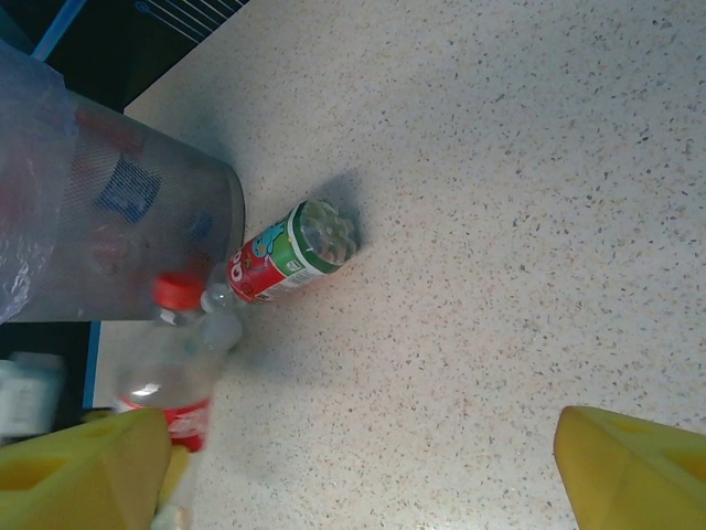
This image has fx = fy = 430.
<question>Find the distance between pixel column 481, row 86 and the camera. Reply in plain English.</question>
<answer>From where the picture was taken, pixel column 481, row 86 is about 32.7 centimetres away.</answer>
<question>So how far away from us is pixel column 257, row 430 in this picture? Reply in plain English.</question>
<answer>The distance between the camera and pixel column 257, row 430 comes out to 43.3 centimetres.</answer>
<question>Say whether pixel column 313, row 46 sits closer to the lens than pixel column 353, row 253 does.</question>
<answer>No.</answer>
<question>depth from camera for pixel column 391, row 19
Reply in plain English.</question>
<answer>The scene depth at pixel column 391, row 19 is 39.9 centimetres.</answer>
